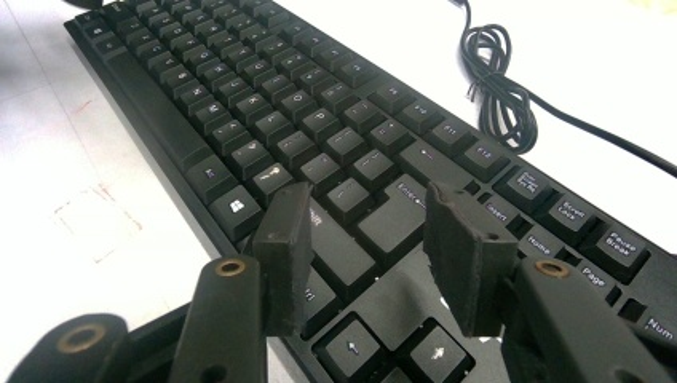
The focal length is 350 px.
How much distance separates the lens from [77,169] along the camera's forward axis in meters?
0.18

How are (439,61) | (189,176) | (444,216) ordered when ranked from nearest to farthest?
(444,216)
(189,176)
(439,61)

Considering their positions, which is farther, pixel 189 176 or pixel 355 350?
pixel 189 176

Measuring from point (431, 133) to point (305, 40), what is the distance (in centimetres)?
10.3

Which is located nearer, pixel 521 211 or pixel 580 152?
pixel 521 211

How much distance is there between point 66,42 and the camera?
258mm

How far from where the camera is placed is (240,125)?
172mm

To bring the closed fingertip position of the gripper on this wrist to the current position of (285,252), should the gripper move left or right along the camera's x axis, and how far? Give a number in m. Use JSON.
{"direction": "left", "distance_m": 0.020}

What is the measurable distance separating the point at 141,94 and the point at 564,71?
0.26 meters

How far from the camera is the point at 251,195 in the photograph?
15.4cm

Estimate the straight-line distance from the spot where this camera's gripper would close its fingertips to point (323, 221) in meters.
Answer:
0.03

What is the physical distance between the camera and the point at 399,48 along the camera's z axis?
244mm

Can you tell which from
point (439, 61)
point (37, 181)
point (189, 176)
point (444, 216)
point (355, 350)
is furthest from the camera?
point (439, 61)

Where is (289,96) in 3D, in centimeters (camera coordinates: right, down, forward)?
(-2.5, -4.9, 18.2)

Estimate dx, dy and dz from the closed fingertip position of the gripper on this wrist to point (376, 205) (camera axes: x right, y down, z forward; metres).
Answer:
(0.007, -0.001, 0.035)

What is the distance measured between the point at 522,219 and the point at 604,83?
149mm

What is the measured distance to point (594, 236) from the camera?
0.428 feet

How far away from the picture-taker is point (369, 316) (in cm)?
11.9

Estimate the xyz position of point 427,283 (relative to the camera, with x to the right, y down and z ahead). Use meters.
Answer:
(0.032, 0.033, 0.126)

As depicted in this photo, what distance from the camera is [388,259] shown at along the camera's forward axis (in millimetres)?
130

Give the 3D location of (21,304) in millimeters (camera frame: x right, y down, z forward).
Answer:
(-130, 46, 141)

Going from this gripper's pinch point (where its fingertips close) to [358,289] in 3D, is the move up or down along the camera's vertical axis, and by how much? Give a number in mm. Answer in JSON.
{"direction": "down", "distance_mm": 29}

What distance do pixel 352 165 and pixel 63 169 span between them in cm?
15.6

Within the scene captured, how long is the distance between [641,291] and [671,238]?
55mm

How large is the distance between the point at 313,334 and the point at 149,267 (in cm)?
8.2

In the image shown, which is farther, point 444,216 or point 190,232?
point 190,232

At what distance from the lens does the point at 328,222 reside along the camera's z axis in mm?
138
